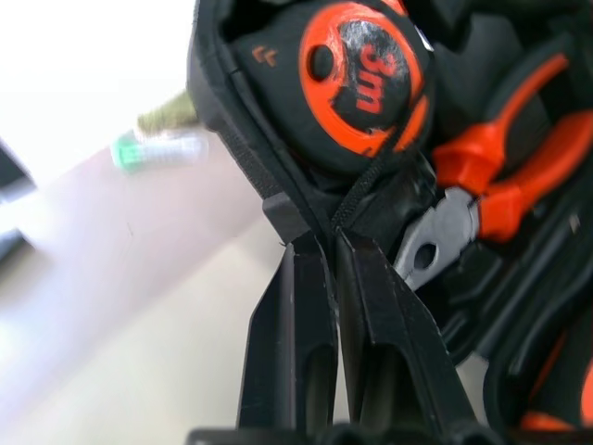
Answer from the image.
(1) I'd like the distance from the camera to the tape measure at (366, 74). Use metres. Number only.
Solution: 0.104
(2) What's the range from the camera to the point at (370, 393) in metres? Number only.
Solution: 0.065
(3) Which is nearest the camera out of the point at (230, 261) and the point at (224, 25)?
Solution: point at (224, 25)
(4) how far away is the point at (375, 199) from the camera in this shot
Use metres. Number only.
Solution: 0.109
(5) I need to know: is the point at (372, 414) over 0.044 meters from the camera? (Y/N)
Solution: Y
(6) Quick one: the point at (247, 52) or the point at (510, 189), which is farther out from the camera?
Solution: point at (510, 189)
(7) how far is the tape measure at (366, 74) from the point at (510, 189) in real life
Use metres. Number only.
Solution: 0.072
